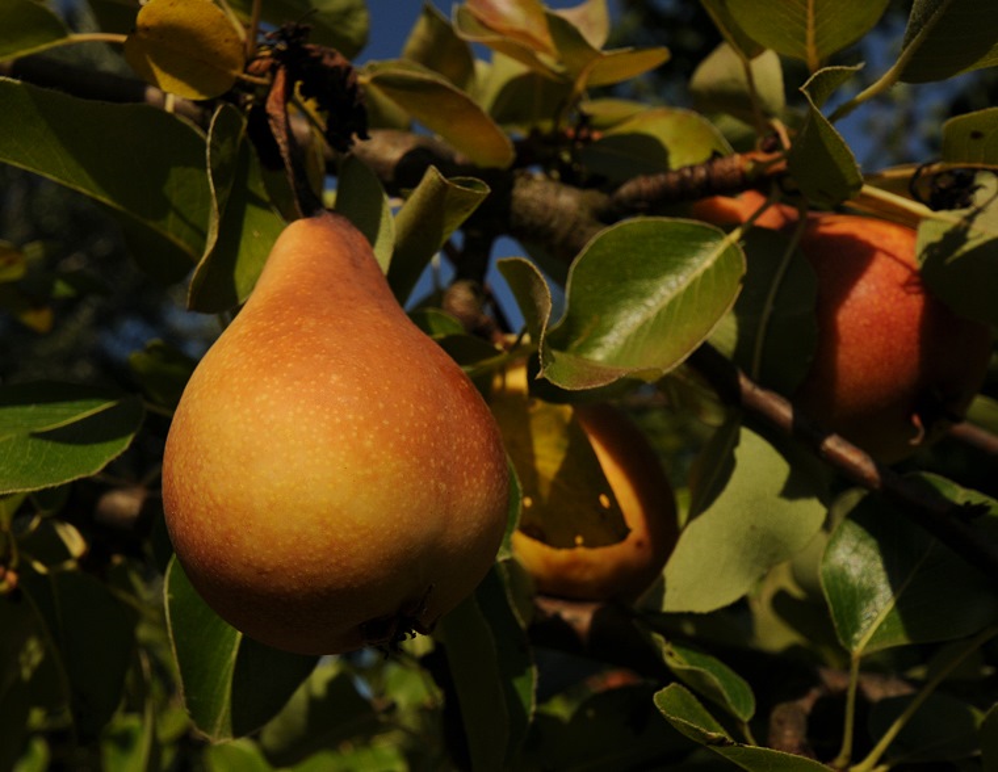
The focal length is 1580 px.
Query: Give me the range from the camera to the yellowing leaf at (441, 110). (in cm) A rough figure will do. Answer in a sentence.
Result: From where the picture was taken, the yellowing leaf at (441, 110) is about 42 centimetres away.
Query: I'd like to know the width of the ripe yellow pear at (332, 457). (in cm) A rough figure will do. Answer in a sentence.
Result: Width-wise, the ripe yellow pear at (332, 457) comes in at 7 centimetres.
Query: For this image, determine the depth of the green leaf at (233, 218). (in cm) A rough figure will do. Answer in a sentence.
Result: From the viewpoint of this photo, the green leaf at (233, 218) is 38 centimetres away.
